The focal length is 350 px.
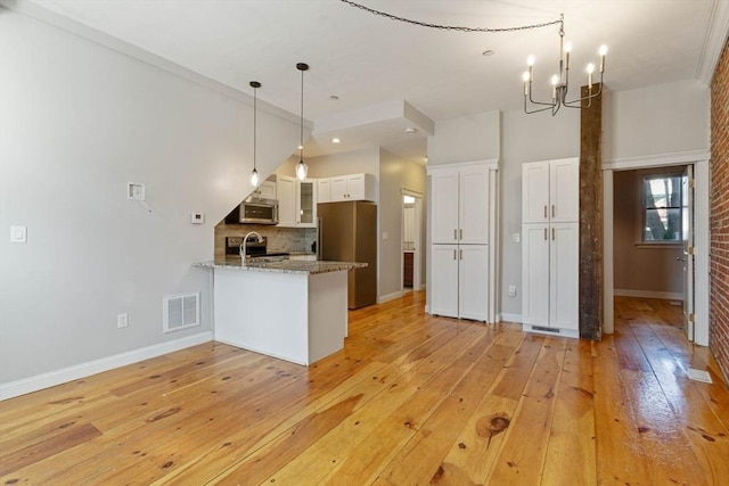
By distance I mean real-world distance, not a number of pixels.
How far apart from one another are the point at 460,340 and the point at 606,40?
123 inches

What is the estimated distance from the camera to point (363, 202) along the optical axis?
5.70 m

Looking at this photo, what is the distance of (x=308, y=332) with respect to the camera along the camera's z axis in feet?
10.4

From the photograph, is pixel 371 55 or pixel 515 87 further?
pixel 515 87

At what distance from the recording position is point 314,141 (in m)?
5.48

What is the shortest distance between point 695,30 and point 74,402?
18.3 ft

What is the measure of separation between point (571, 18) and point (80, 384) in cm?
481

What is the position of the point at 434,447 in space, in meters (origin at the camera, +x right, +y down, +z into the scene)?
(0.39, 1.13, 1.95)

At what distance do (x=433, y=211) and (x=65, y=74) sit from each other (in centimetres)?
414

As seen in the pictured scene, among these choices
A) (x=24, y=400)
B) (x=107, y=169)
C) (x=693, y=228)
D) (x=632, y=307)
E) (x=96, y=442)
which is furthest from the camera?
(x=632, y=307)

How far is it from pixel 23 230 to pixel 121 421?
1606 mm

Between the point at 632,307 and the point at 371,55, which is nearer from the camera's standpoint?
the point at 371,55

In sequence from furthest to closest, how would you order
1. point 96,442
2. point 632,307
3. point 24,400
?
point 632,307 → point 24,400 → point 96,442

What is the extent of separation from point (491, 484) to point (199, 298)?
10.7 feet

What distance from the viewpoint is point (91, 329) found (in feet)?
9.76

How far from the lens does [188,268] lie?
3715mm

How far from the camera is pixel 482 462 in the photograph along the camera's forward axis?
1817 mm

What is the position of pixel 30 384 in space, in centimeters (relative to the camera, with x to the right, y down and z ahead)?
(-250, 106, 264)

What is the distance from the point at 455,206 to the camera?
4.89m

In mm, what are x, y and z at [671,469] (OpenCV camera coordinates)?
(1527, 1128, 1759)

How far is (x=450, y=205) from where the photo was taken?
4.92 metres

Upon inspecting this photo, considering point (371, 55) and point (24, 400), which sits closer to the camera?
point (24, 400)

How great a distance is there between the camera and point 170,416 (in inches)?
90.5
